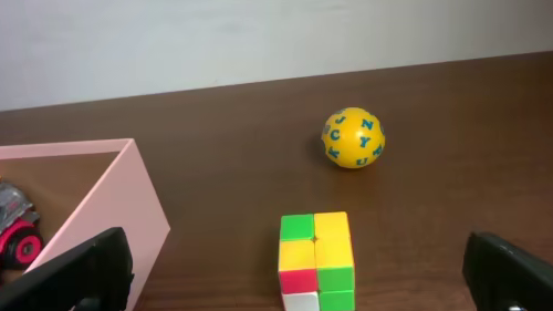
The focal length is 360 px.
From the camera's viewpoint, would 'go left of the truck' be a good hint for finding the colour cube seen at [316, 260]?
No
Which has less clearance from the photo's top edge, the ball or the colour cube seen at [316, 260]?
The ball
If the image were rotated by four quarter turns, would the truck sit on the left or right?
Left
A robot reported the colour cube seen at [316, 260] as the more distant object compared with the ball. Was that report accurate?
No
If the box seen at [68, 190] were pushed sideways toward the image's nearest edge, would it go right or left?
Left
